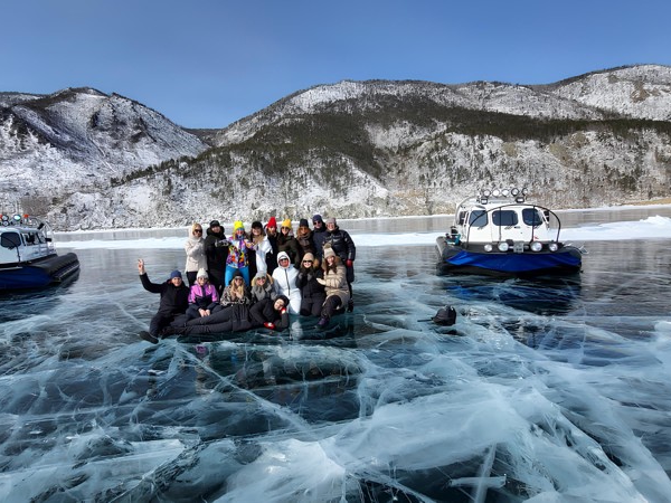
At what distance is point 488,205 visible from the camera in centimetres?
1338

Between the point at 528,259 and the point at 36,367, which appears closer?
the point at 36,367

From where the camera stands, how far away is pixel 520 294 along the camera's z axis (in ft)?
33.1

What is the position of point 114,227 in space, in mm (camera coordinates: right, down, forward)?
(-33924, -3684, 63326)

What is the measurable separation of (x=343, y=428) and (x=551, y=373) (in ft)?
9.10

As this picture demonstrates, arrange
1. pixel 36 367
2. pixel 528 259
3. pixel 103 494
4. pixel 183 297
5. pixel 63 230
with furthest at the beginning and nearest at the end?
pixel 63 230 > pixel 528 259 > pixel 183 297 > pixel 36 367 > pixel 103 494

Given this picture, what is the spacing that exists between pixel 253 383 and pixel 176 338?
2.46 m

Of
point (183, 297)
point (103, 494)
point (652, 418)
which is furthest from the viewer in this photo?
point (183, 297)

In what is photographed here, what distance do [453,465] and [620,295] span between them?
25.3 feet

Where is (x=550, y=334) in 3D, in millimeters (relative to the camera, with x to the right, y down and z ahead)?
(3260, 1274, 6887)

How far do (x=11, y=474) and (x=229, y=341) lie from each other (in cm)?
353

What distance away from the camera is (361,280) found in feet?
40.6

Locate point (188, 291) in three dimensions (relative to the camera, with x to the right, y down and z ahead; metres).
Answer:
(-2.65, 0.71, 7.52)

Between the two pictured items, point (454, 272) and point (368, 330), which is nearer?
point (368, 330)

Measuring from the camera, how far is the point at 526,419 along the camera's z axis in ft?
13.9

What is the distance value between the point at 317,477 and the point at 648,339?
18.3 ft

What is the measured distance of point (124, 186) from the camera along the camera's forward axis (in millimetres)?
69107

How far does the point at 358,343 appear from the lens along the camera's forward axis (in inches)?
259

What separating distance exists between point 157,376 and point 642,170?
94.2 m

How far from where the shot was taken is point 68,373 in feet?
18.1

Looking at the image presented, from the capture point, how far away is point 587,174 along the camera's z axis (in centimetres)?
7836

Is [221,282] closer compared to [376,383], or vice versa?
[376,383]

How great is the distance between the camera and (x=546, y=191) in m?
76.3
